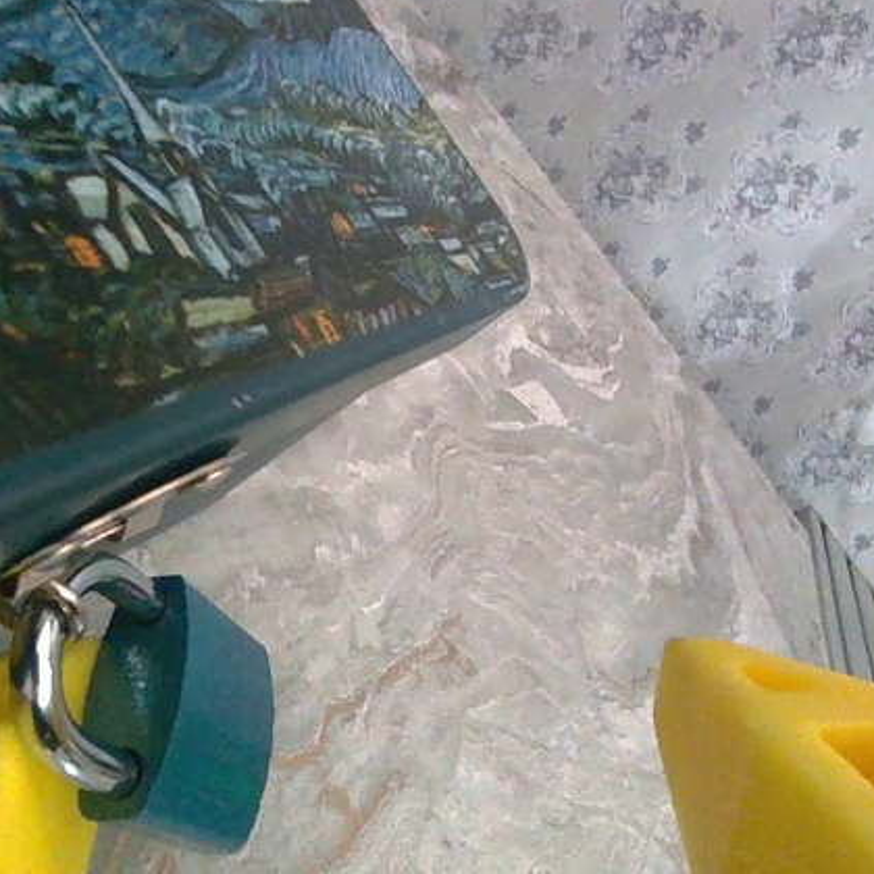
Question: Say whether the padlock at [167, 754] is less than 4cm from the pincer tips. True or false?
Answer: True

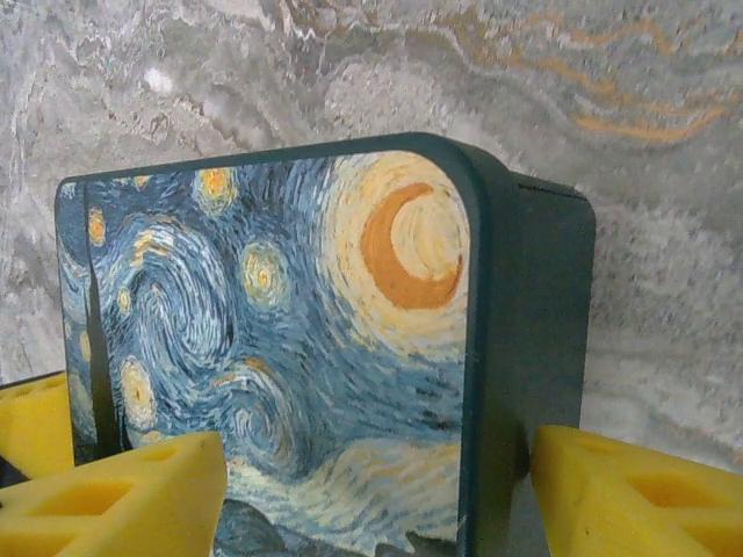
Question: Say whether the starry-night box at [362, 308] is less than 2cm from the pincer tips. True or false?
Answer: False

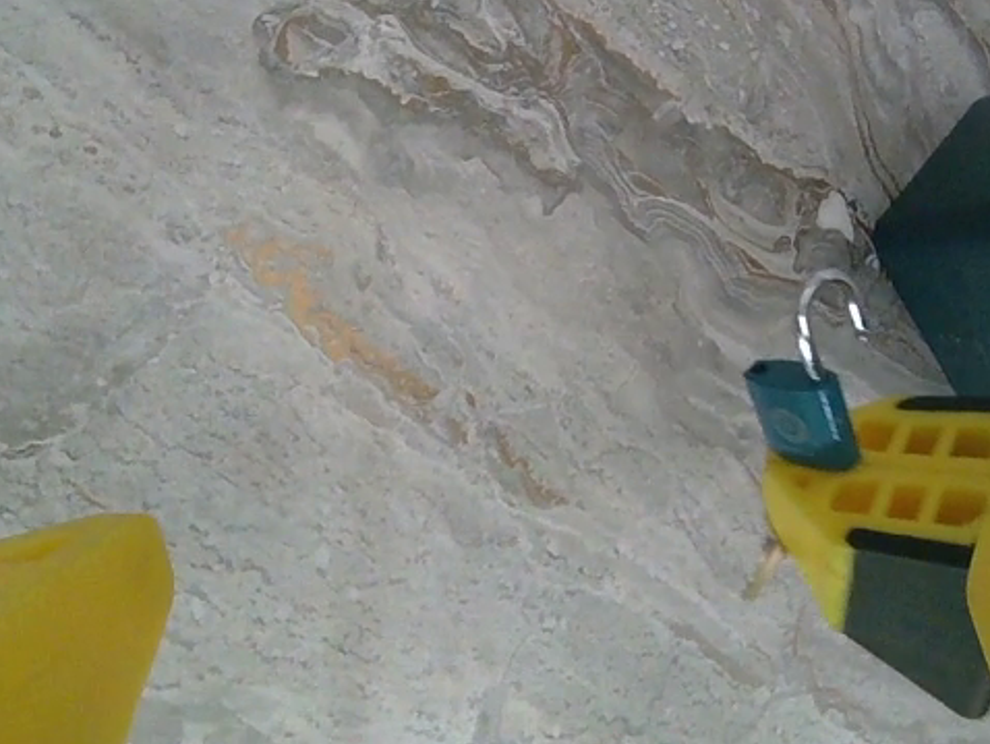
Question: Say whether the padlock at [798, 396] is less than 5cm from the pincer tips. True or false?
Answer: False

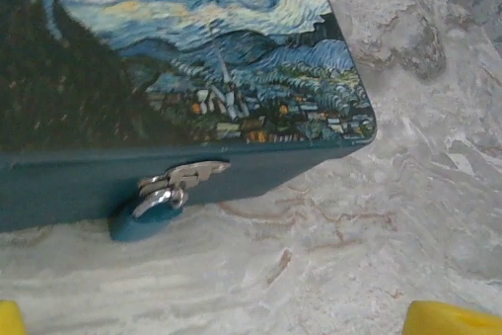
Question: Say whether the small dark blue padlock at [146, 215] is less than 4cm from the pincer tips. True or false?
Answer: False

